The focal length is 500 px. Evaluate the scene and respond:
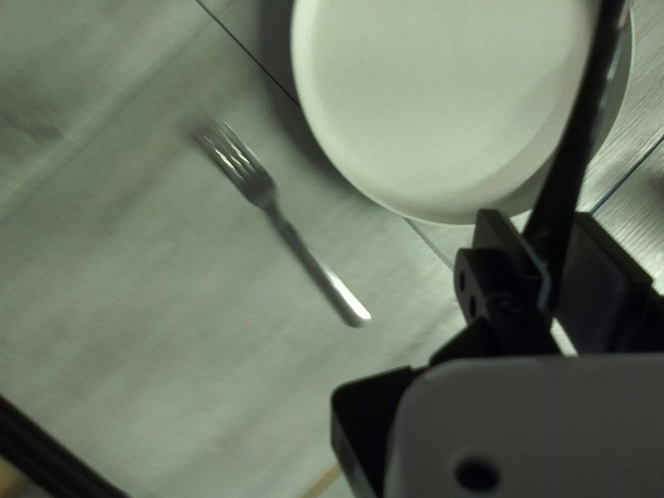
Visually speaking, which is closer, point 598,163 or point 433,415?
point 433,415

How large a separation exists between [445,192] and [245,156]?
0.152 metres

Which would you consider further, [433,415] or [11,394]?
[11,394]

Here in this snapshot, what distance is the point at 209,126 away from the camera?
35.1 cm

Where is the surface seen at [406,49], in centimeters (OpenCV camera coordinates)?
(5.4, -14.6, 36.2)

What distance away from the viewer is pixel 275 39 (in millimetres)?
351

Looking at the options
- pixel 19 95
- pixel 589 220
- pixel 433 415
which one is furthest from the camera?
pixel 19 95

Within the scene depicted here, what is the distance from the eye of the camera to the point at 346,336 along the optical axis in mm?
383

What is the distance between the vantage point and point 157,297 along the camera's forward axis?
35.9 centimetres

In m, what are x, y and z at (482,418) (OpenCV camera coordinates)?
(0.022, 0.024, 0.072)

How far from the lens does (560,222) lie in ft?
0.477

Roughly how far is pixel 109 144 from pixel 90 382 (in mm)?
170

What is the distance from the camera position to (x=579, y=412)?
0.072 meters

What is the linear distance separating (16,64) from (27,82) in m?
0.013

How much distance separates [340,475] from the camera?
39.6 centimetres

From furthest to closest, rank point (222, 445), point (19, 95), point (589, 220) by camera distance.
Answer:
point (222, 445) > point (19, 95) > point (589, 220)

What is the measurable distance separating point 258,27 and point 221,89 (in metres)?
0.051

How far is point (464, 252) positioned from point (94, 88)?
0.975ft

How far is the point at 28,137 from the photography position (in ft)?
1.099

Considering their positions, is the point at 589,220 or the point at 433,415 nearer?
the point at 433,415

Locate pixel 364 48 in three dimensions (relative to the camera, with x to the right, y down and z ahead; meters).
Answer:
(0.023, -0.144, 0.356)

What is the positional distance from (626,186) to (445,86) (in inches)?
6.85

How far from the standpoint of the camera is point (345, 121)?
1.183 feet
